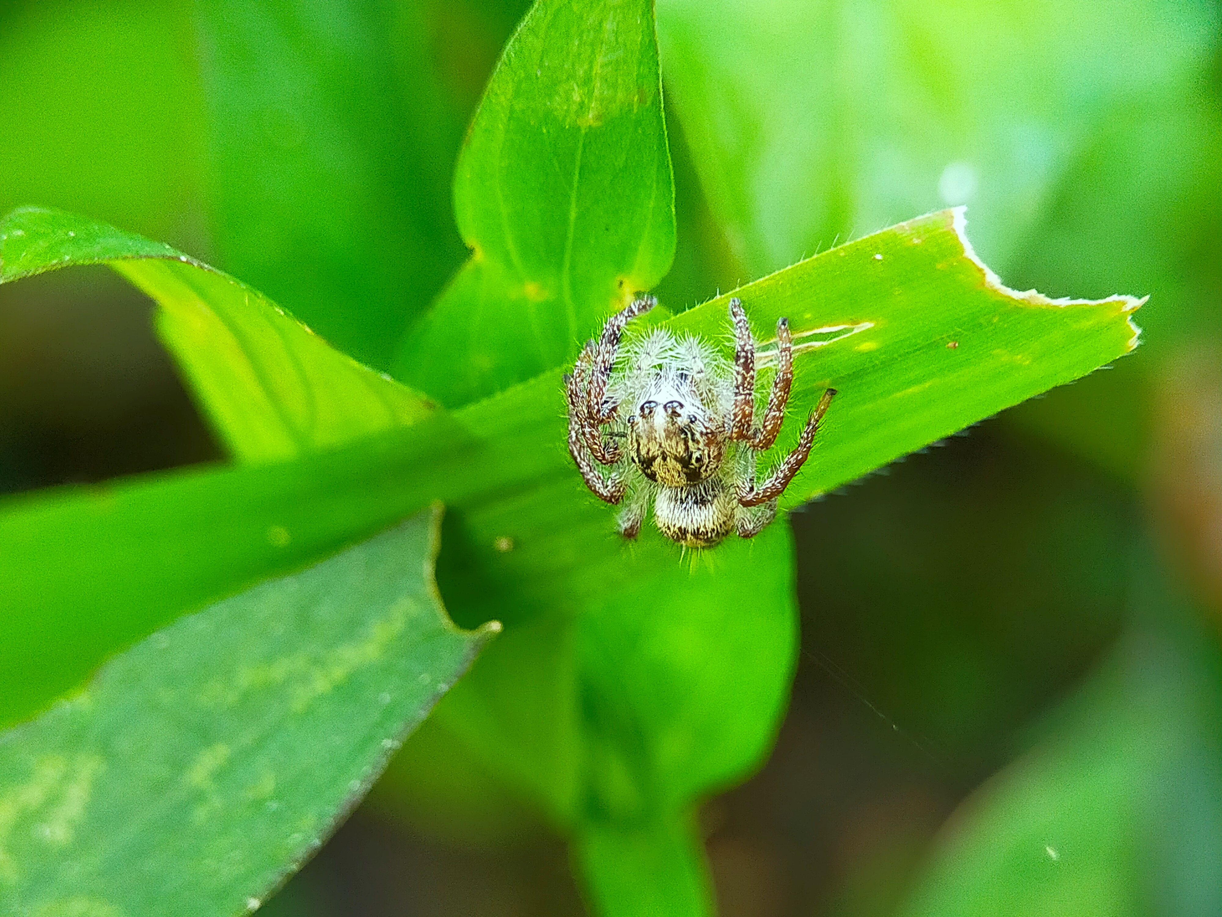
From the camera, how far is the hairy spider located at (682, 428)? 8.4 cm
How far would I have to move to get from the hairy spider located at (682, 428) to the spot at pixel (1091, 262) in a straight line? 3.8 cm
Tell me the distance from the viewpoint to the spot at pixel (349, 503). 8.0 cm
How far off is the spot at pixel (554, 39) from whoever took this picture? 6.9 cm
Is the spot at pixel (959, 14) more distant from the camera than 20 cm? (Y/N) N
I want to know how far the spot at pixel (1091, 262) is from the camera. 10.7 cm
